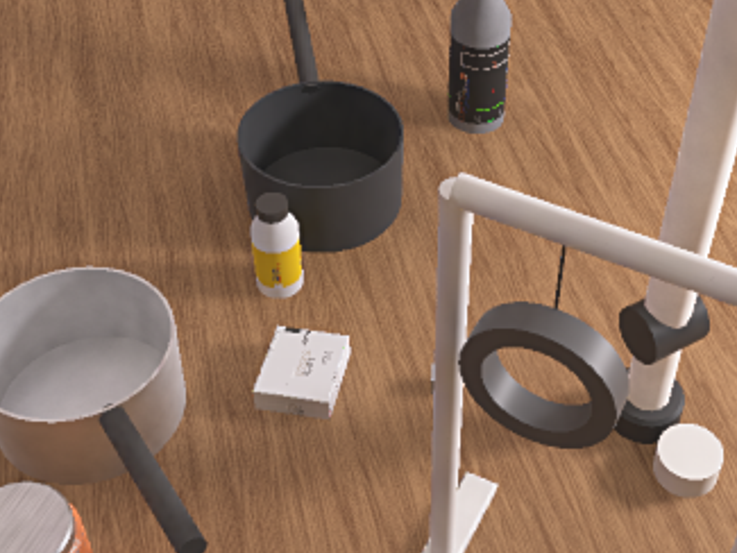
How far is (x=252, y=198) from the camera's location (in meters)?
1.250

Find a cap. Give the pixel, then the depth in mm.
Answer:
(688,461), 1033 mm

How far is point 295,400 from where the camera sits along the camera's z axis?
110.0cm

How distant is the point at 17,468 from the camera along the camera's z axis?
1.090 meters

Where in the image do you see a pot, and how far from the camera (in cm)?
[85, 368], 115.8 cm

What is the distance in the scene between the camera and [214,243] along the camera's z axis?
4.161 ft

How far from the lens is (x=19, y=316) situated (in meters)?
1.122

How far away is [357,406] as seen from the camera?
1.122 metres

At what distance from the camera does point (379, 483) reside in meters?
1.065

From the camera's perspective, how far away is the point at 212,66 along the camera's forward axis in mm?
1470
